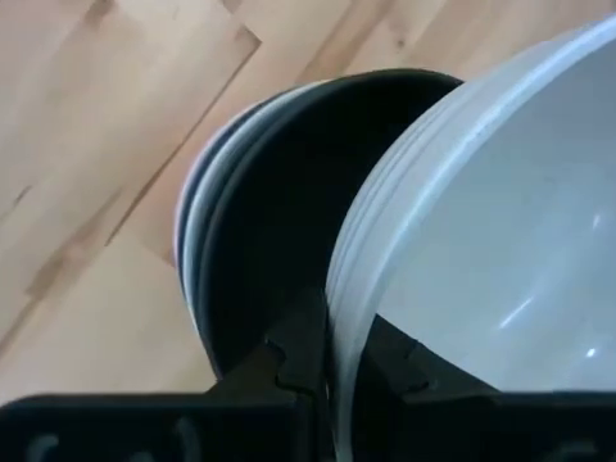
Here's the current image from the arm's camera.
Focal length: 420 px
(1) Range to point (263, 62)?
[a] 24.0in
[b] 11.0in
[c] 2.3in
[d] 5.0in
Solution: b
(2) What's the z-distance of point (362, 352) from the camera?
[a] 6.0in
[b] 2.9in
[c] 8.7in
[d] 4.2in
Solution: b
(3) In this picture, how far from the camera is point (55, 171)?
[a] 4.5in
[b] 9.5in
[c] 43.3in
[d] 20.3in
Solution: b
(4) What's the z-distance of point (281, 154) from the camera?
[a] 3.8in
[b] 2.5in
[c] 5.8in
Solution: c
